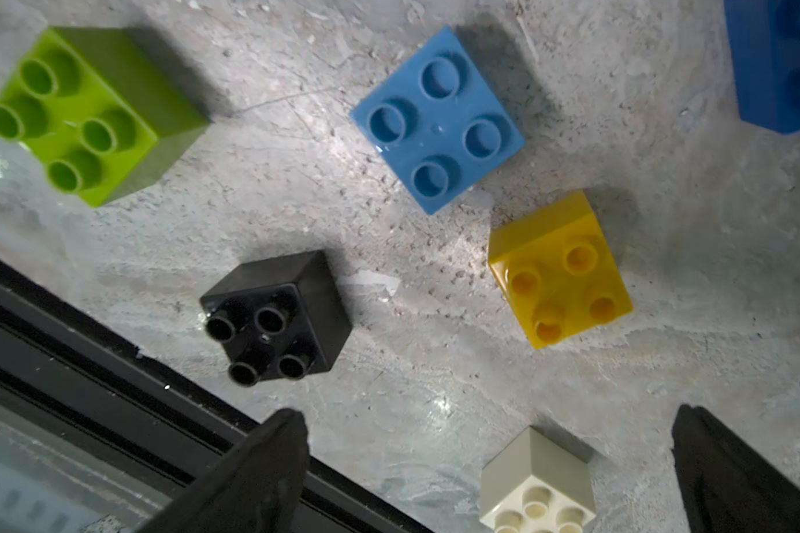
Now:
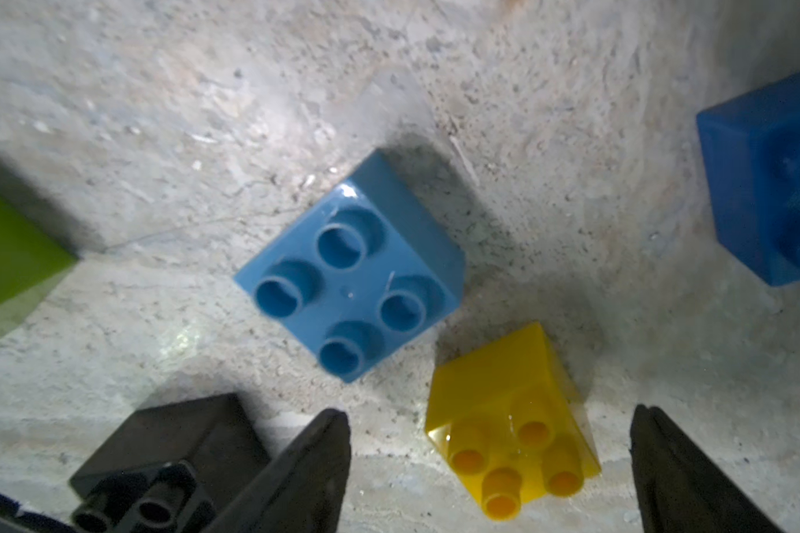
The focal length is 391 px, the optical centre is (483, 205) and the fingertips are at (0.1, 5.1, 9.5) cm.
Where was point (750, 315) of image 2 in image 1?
[766, 190]
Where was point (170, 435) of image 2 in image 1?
[276, 272]
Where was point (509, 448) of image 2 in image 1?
[554, 277]
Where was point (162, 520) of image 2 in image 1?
[275, 329]
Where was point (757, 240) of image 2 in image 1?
[772, 95]
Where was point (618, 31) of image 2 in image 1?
out of view
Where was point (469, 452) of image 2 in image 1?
[525, 275]
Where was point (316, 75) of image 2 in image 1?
out of view
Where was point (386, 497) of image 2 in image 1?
[441, 357]
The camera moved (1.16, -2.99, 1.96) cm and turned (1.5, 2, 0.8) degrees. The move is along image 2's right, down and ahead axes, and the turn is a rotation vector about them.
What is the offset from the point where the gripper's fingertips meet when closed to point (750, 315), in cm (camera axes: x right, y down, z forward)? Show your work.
Same point in image 1: (766, 190)
Lens distortion: small
Corrected for the turn = (766, 190) rotated by (-1.5, -2, -0.8) degrees = (745, 197)
Parallax in y = 197 - 315 = -118 px
Pixels from centre = 197 - 205 = -8 px
Depth = (focal length × move down - pixels from centre × move ahead) / parallax = (391 × (-2.99) - (-8) × 1.96) / (-118) = (-1169.09 - (-15.68)) / (-118) = -1153.41 / (-118) = 9.8 cm
Right of the camera ≈ 6.6 cm
Down from the camera ≈ 2.5 cm
From the fingertips = (right, down, depth) - fingertips = (6.6, 2.5, 9.8) - (0.1, 5.1, 9.5) = (6.5, -2.6, 0.3) cm
Between the fingers? no
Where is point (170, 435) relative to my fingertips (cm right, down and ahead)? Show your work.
Same point in image 1: (276, 272)
Lens distortion: small
Corrected for the turn = (276, 272) rotated by (-1.5, -2, -0.8) degrees = (258, 287)
Parallax in y = 287 - 435 = -148 px
Pixels from centre = 287 - 205 = 82 px
Depth = (focal length × move down - pixels from centre × move ahead) / parallax = (391 × (-2.99) - 82 × 1.96) / (-148) = (-1169.09 - 160.72) / (-148) = -1329.81 / (-148) = 9.0 cm
Right of the camera ≈ -7.2 cm
Down from the camera ≈ 4.9 cm
From the fingertips = (right, down, depth) - fingertips = (-7.2, 4.9, 9.0) - (0.1, 5.1, 9.5) = (-7.3, -0.2, -0.5) cm
Between the fingers? no
